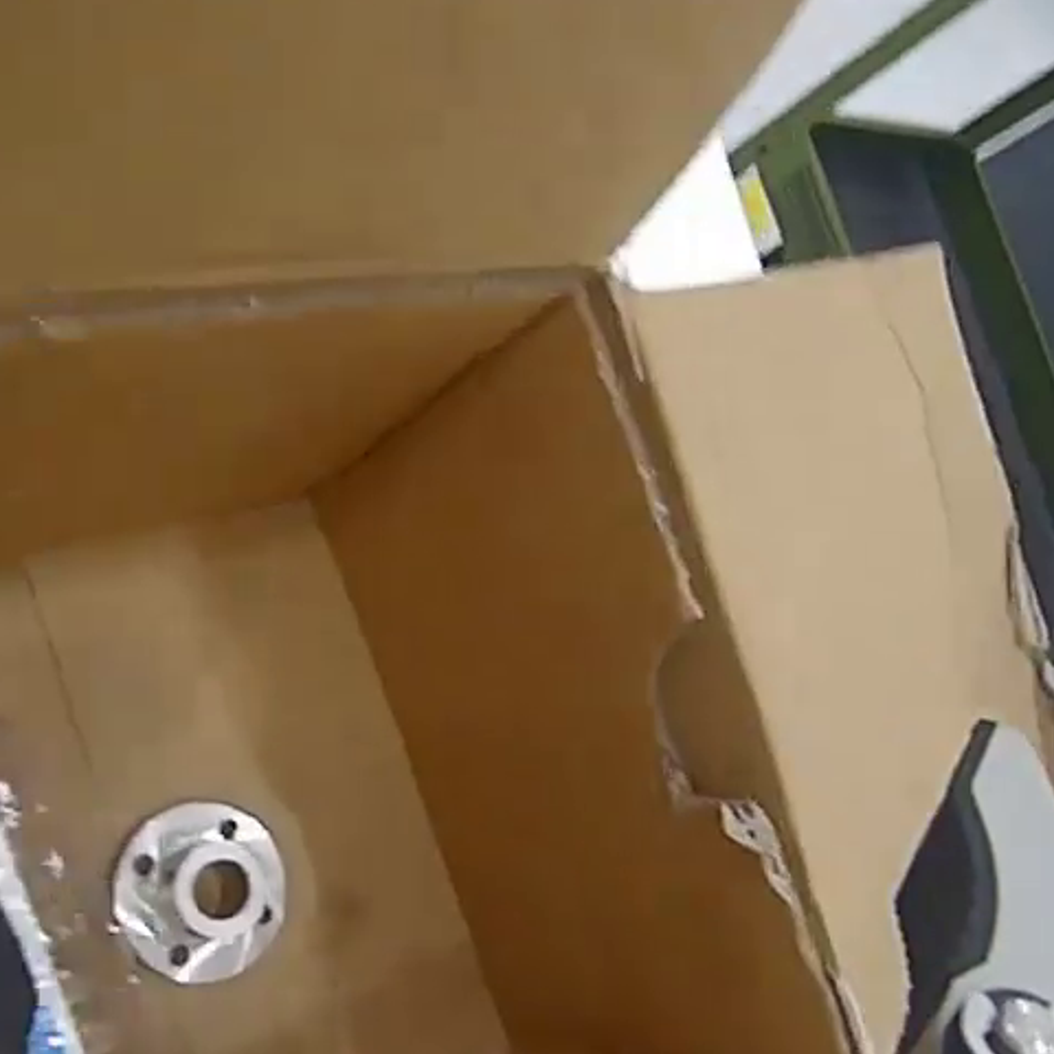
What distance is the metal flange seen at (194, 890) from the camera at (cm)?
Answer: 32.8 cm
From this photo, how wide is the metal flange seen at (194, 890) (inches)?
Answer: 2.1 in
